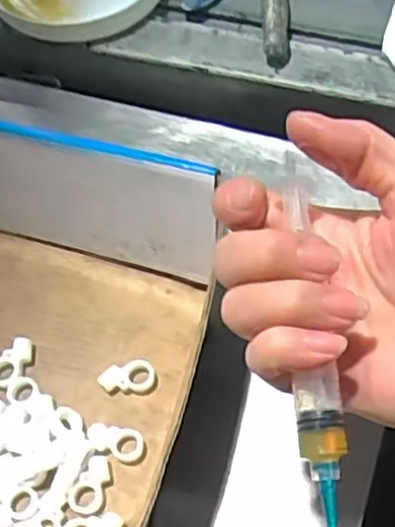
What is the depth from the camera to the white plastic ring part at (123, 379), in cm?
39.5
